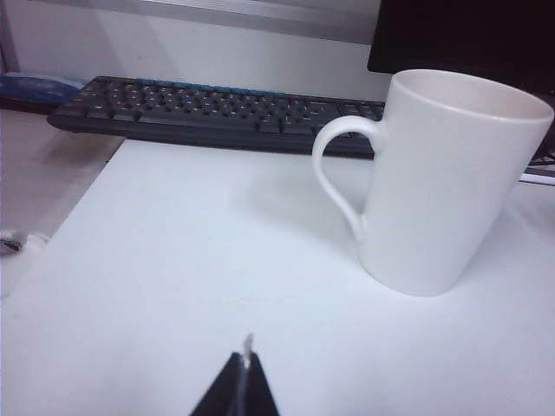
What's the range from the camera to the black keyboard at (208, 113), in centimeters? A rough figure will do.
Somewhere near 42 cm.
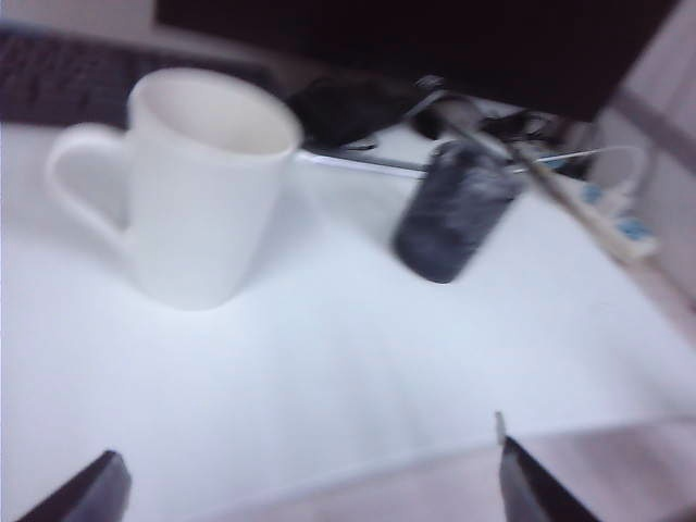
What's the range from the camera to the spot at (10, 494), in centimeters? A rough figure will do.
Somewhere near 21 cm.
